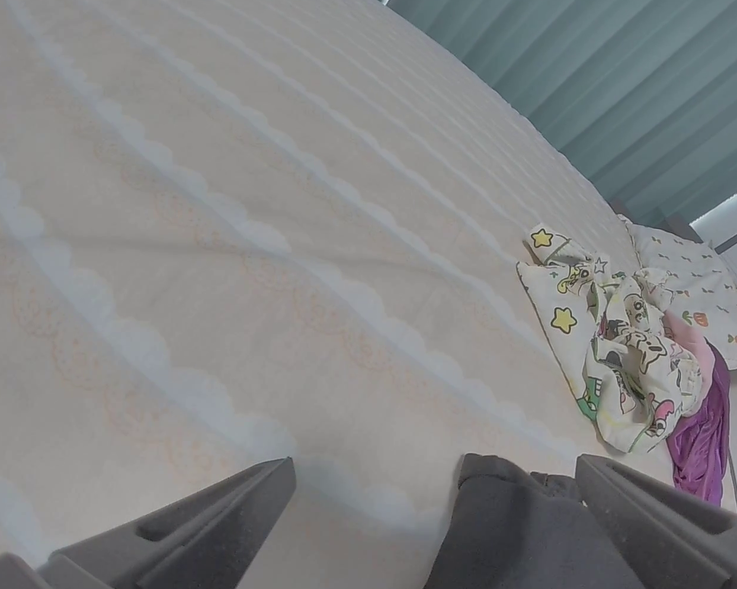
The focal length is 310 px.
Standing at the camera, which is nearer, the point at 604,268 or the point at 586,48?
the point at 604,268

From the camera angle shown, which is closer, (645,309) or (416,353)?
(416,353)

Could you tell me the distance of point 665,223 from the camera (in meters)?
1.039

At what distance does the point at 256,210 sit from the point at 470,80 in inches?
33.88

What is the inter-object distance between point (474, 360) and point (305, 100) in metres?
0.248

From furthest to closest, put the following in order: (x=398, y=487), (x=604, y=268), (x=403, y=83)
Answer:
(x=403, y=83)
(x=604, y=268)
(x=398, y=487)

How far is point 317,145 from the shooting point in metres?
0.215

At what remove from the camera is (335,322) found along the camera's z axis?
0.479ft

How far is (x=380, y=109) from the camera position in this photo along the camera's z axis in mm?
303

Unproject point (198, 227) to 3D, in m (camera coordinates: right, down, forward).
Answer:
(-0.081, -0.032, 0.139)

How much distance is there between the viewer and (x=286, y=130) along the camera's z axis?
20.9 centimetres

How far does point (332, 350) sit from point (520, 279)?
0.195 meters

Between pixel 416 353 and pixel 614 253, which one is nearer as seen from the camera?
pixel 416 353

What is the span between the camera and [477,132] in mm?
441

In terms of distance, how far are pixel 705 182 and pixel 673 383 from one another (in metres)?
1.597

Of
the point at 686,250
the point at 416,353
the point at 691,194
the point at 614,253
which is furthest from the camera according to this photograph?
the point at 691,194

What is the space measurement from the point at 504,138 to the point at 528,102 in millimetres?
896

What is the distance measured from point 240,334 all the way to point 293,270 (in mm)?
41

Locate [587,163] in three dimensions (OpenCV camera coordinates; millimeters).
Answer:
(977, -632, 1132)

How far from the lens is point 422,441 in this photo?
0.134 m

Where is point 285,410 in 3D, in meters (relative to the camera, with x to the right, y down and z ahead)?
(-0.034, 0.044, 0.116)

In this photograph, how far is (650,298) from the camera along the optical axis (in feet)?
0.972

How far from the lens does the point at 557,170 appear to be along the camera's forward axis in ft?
2.192
